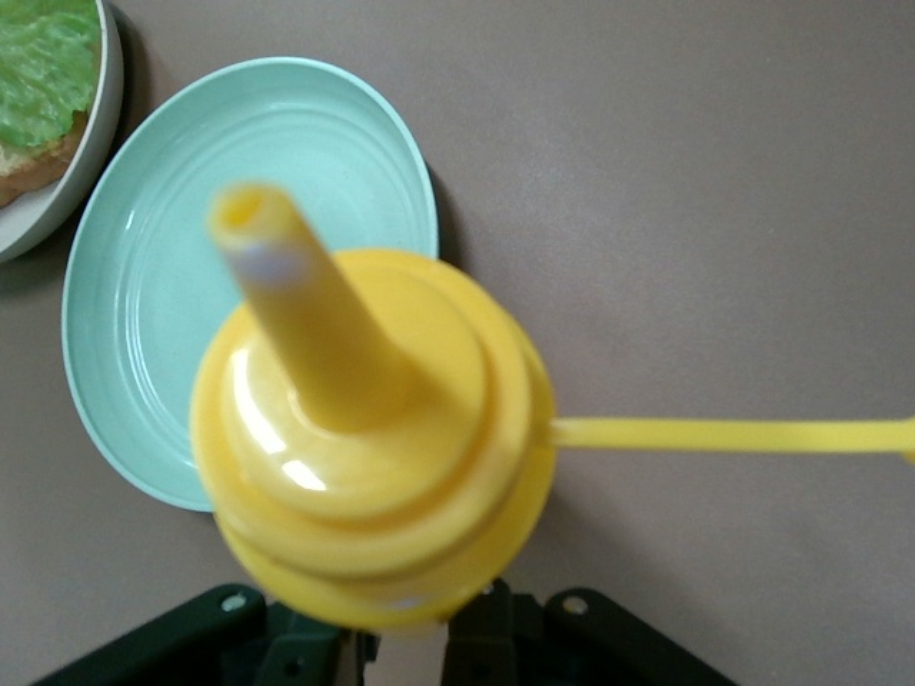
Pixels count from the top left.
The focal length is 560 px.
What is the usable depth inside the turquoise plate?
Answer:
2.3 cm
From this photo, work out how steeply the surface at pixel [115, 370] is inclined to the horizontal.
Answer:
35°
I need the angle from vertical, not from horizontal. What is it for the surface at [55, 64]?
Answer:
64°
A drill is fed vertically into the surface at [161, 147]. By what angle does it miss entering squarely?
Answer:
44°
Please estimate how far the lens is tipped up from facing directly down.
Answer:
22°
